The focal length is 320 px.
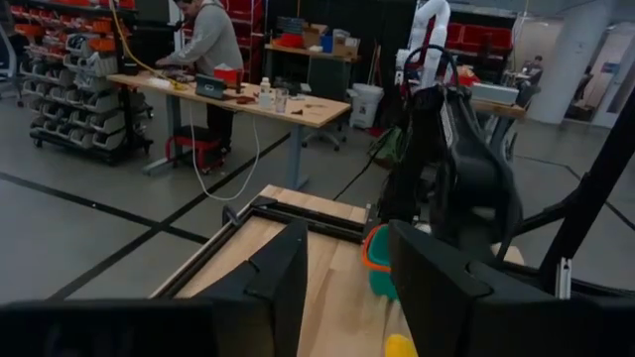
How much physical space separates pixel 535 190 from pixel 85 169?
14.917 feet

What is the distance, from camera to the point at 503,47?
3702 millimetres

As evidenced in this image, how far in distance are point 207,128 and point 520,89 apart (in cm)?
258.2

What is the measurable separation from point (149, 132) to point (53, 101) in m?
0.933

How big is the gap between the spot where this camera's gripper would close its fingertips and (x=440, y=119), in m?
0.386

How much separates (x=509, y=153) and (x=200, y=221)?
254.4 cm

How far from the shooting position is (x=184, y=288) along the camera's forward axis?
623 mm

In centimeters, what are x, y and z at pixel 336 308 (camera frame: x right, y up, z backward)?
(3.3, -24.8, -62.4)

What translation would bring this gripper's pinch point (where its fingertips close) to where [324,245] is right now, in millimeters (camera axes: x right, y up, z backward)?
(3, -140, -692)

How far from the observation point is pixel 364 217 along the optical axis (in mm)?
931

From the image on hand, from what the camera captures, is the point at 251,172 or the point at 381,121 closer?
the point at 251,172

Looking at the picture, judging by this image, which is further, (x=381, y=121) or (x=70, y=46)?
(x=381, y=121)

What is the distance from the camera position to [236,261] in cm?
71.1

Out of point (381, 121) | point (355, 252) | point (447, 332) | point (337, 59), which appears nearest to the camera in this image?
point (447, 332)

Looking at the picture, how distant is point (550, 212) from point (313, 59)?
400.3 centimetres

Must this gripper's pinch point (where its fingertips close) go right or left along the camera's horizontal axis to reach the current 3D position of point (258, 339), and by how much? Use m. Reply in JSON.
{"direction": "left", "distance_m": 0.020}

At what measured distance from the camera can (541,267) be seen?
724 millimetres

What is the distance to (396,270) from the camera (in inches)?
3.80

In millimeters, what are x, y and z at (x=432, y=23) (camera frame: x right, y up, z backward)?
(791, 1118, -2248)

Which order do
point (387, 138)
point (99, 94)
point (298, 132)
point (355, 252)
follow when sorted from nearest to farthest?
point (355, 252) < point (298, 132) < point (99, 94) < point (387, 138)

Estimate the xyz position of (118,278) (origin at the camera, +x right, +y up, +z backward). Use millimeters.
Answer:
(-1087, -521, -1720)

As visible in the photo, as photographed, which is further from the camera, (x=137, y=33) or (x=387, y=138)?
(x=387, y=138)

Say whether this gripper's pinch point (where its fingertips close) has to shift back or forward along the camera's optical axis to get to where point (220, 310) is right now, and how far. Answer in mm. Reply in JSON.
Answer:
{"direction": "back", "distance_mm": 74}

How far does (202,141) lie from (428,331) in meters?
3.043

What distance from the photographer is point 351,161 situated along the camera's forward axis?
12.344 ft

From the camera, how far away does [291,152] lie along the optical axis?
99.98 inches

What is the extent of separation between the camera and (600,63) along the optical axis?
5158 millimetres
